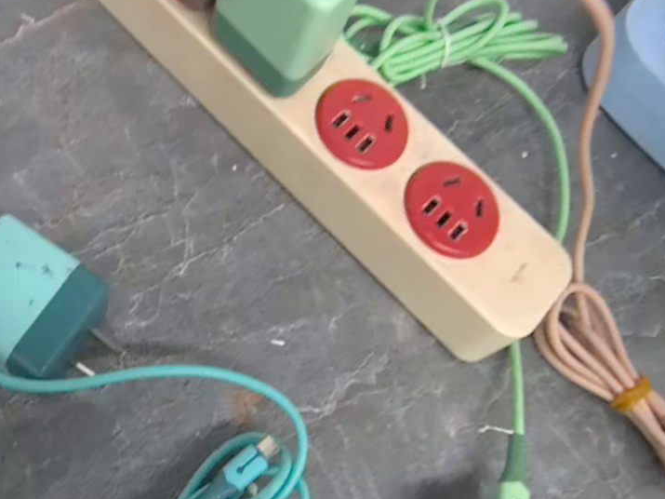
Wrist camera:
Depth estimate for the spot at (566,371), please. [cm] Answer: 27.9cm
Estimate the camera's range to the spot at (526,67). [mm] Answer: 349mm
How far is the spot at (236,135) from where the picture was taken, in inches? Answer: 10.5in
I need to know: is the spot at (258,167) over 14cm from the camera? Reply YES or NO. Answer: YES
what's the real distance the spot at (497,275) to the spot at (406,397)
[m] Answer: 0.053m
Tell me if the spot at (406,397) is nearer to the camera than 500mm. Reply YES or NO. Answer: YES
